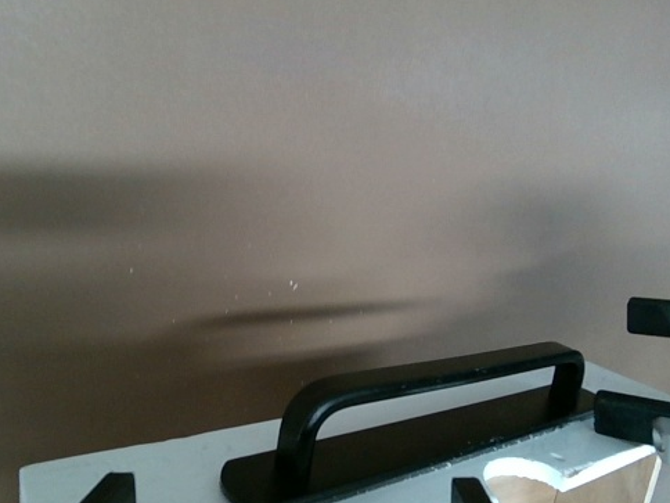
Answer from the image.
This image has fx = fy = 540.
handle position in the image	(432, 374)
